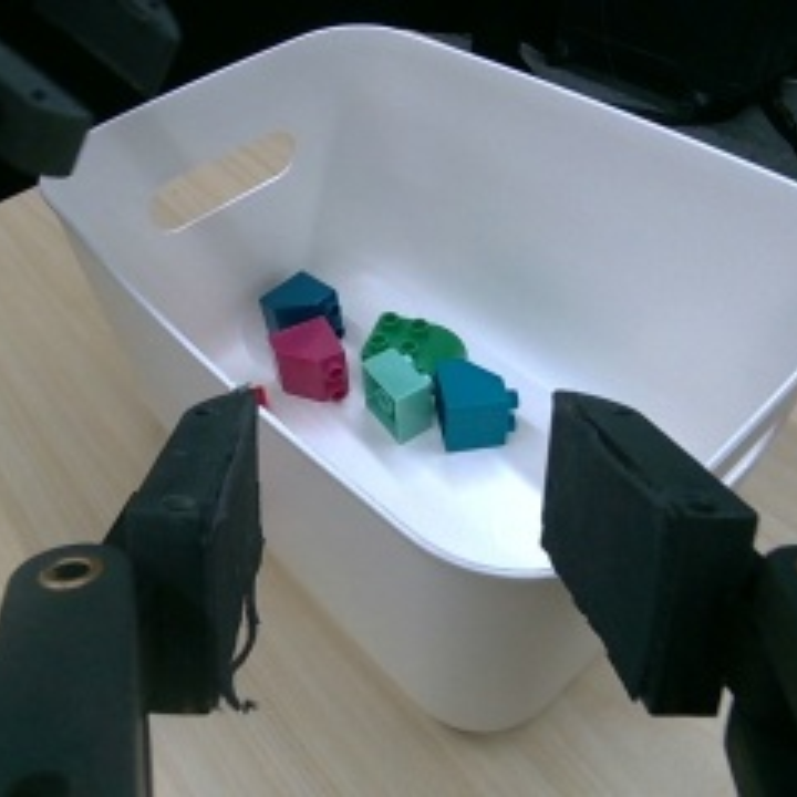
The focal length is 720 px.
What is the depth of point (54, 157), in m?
0.173
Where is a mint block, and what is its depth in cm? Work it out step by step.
Location: (396, 396)
Edges: (380, 353), (420, 433)
Apparent size = √((420 − 380)² + (433 − 353)²) = 89 px
Real size ≈ 4.4 cm
Depth = focal length × real size ÷ apparent size = 720 × 4.4 ÷ 89 = 35.6 cm
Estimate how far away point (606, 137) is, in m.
0.275
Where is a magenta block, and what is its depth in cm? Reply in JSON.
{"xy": [313, 353], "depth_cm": 35.6}
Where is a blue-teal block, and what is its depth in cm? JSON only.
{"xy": [469, 400], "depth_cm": 32.7}
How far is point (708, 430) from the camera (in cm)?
29.6
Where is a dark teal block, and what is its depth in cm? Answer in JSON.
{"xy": [303, 300], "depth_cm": 37.9}
